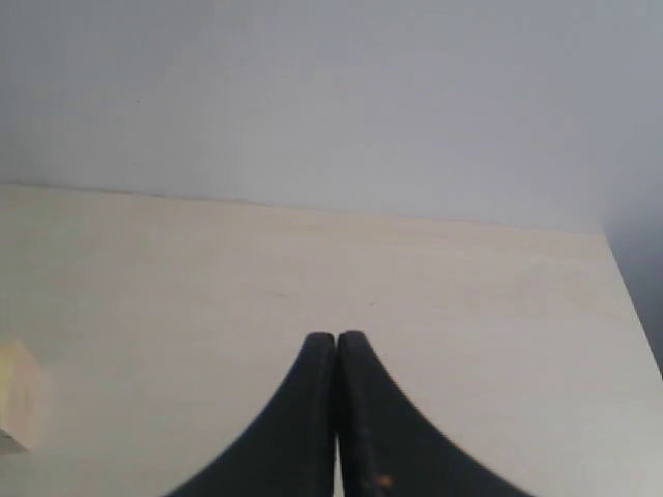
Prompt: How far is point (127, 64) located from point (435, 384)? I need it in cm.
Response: about 47.2 cm

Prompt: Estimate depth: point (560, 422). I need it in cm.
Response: about 56.6 cm

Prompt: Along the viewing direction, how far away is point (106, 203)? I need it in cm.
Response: about 66.4 cm

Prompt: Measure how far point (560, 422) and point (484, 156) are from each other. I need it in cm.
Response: about 31.3 cm

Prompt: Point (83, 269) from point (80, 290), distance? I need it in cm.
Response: about 2.8 cm

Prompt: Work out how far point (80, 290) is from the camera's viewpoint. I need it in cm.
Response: about 58.7 cm

